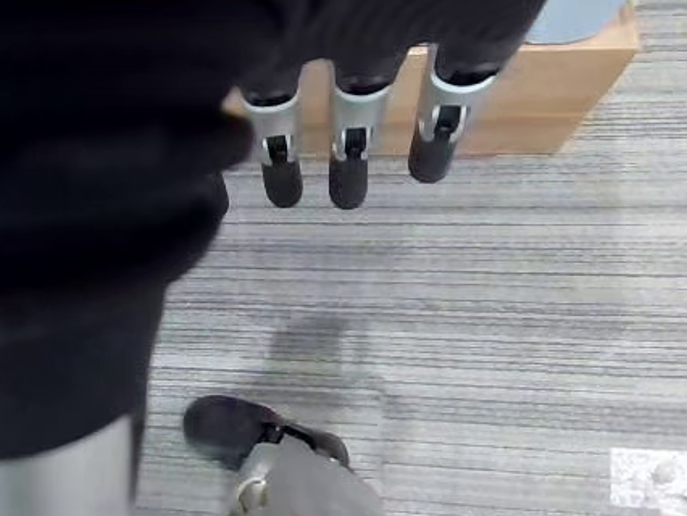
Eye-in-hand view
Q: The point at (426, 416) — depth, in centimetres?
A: roughly 56.4 centimetres
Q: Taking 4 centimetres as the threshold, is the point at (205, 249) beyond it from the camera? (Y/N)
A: Y
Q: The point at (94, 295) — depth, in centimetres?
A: roughly 4.8 centimetres
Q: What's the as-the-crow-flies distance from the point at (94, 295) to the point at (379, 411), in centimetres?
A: roughly 54.0 centimetres
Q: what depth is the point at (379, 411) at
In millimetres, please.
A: roughly 559 millimetres
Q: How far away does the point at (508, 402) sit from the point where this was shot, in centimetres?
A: roughly 57.6 centimetres
